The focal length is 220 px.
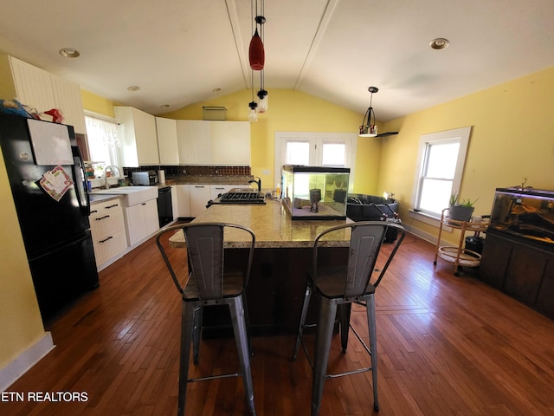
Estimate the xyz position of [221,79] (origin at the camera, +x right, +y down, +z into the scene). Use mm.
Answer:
(-1025, -2360, 3973)

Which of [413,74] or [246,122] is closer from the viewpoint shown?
[413,74]

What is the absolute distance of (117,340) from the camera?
1666mm

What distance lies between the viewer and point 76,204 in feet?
6.51

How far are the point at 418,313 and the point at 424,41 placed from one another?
2.71 metres

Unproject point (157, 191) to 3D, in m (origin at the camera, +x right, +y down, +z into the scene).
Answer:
(-2.10, -0.28, 3.79)

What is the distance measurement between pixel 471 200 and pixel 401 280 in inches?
65.6

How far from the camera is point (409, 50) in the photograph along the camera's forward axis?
2.45 meters

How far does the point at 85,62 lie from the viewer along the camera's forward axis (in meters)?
2.51

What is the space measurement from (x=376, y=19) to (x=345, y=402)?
10.4 ft

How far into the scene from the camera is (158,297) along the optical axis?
7.18 feet

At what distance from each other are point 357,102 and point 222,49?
2.80 m

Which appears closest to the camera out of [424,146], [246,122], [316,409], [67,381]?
[316,409]

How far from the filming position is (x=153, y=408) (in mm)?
1205

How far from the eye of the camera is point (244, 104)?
4.90m

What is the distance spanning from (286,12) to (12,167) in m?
2.76

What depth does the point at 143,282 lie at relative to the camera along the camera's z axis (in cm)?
244

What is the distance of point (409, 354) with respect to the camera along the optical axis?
157 centimetres

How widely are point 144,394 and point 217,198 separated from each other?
5.40ft

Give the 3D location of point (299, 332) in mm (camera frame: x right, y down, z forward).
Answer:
(141, 791, 1378)

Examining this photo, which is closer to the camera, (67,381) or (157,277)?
(67,381)

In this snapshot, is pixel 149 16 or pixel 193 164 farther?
pixel 193 164

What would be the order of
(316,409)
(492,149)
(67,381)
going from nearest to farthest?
(316,409) < (67,381) < (492,149)
